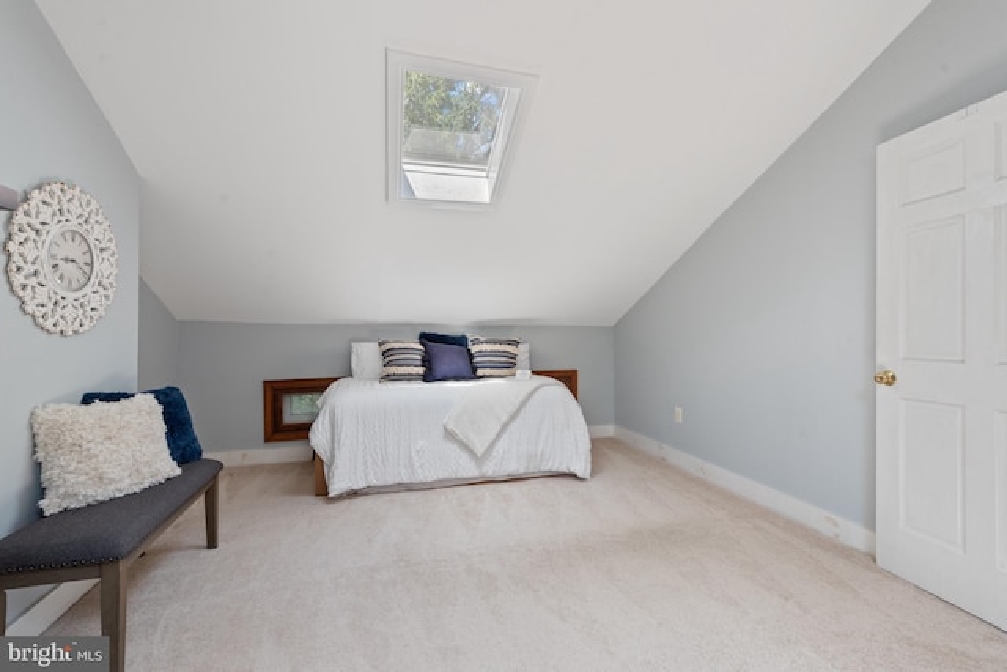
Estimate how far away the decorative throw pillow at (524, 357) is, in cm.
409.0
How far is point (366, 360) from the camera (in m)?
3.748
